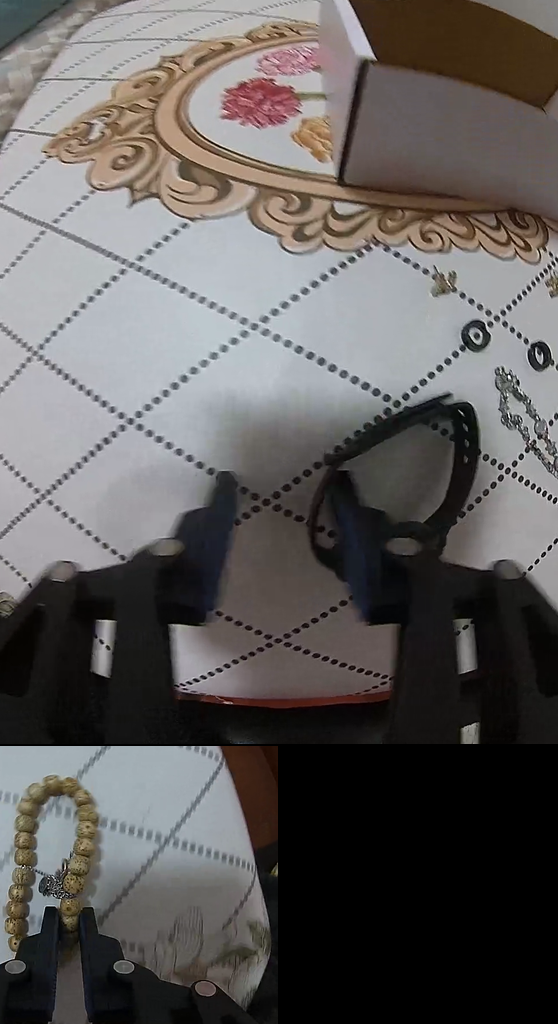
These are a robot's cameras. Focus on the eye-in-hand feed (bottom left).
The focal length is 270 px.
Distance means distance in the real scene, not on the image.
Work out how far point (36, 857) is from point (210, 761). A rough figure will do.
4 inches
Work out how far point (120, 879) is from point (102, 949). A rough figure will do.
2 inches
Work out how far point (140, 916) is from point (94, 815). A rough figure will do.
2 inches
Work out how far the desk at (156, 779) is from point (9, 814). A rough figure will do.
3 inches
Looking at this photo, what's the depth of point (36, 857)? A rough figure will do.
5 inches
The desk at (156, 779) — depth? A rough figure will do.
5 inches
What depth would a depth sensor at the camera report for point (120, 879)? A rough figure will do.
5 inches
